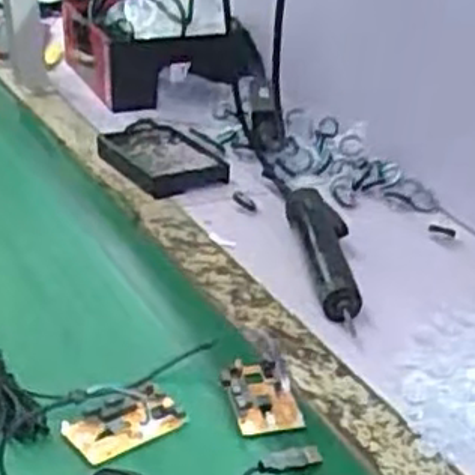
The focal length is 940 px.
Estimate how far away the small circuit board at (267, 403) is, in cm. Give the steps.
Opposite edges: (238, 359), (266, 435)
Real size across the view ~ 5.8 cm
Size in pixels = sqrt((266 - 238)**2 + (435 - 359)**2) = 81 px
Distance from the camera = focal length * real size / size in pixels = 940 * 5.8 / 81 = 67.3 cm
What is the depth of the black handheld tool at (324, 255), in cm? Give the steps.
Opposite edges: (303, 186), (353, 319)
Real size across the view ~ 12.7 cm
Size in pixels = sqrt((353 - 303)**2 + (319 - 186)**2) = 142 px
Distance from the camera = focal length * real size / size in pixels = 940 * 12.7 / 142 = 84.1 cm
